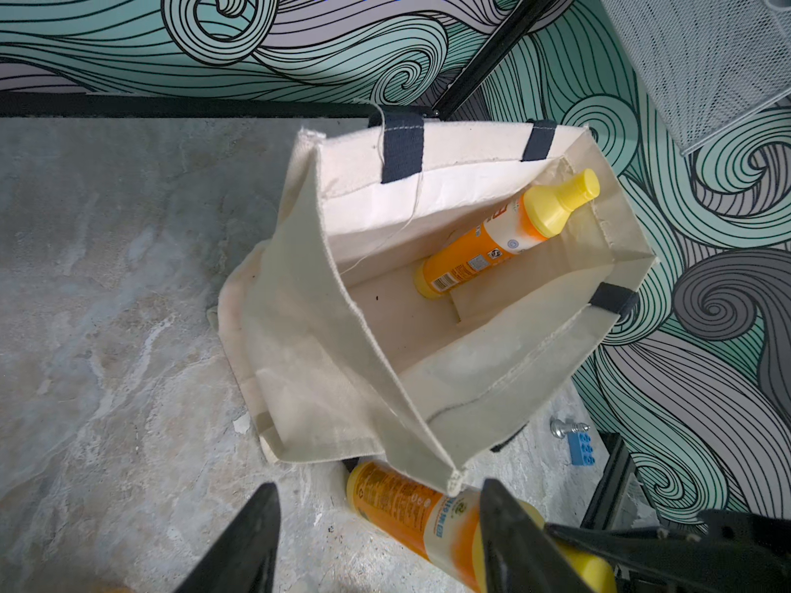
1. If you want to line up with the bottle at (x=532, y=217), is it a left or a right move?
right
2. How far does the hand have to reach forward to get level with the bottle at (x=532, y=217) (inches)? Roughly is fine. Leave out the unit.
11
